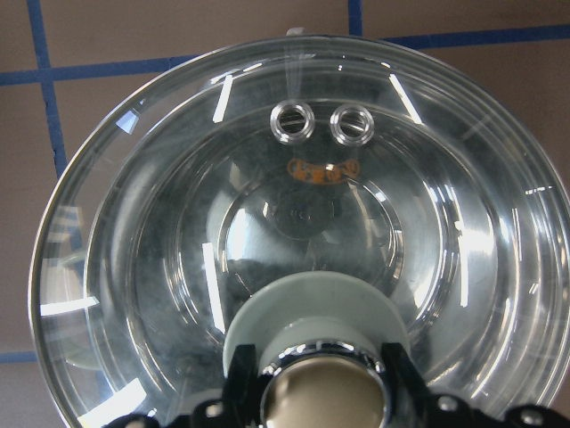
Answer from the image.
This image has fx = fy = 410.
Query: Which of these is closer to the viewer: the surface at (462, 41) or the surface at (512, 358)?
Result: In the comparison between the surface at (462, 41) and the surface at (512, 358), the closer to the camera is the surface at (512, 358).
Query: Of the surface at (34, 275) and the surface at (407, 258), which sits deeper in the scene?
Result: Of the surface at (34, 275) and the surface at (407, 258), the one farther from the camera is the surface at (407, 258).
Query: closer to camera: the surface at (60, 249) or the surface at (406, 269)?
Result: Comparing the surface at (60, 249) with the surface at (406, 269), the nearer to the camera is the surface at (60, 249).
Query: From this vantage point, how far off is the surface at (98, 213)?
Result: The depth of the surface at (98, 213) is 18.6 cm.
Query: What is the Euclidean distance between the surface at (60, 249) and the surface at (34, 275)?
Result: Between the surface at (60, 249) and the surface at (34, 275), the distance is 1.5 cm.
